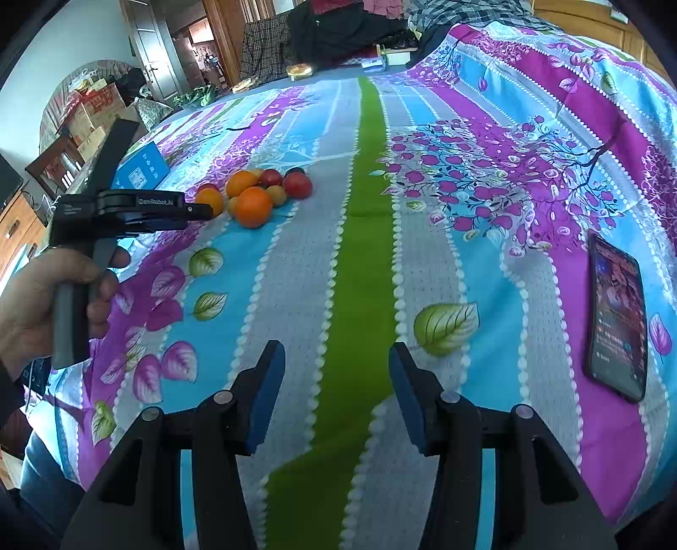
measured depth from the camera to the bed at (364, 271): 7.6 inches
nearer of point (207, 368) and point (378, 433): point (378, 433)
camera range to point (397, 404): 5.1 inches
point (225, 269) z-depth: 8.7 inches
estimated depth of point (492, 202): 8.4 inches
